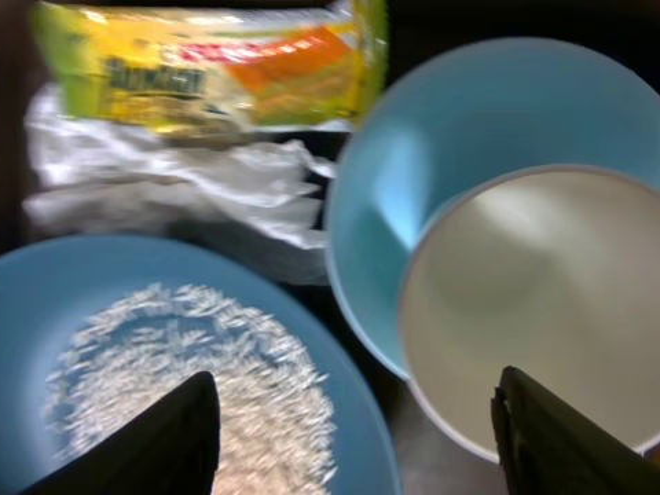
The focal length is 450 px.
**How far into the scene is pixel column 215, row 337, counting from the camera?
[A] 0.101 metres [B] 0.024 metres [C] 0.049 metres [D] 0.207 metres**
[D] 0.207 metres

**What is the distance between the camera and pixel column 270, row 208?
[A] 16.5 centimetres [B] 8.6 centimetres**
[A] 16.5 centimetres

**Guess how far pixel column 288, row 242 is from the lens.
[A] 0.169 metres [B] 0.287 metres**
[A] 0.169 metres

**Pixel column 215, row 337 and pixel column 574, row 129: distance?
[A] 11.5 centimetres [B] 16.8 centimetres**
[B] 16.8 centimetres

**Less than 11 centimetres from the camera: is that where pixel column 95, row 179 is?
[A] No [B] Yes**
[A] No

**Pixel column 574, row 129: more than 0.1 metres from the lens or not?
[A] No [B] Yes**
[B] Yes

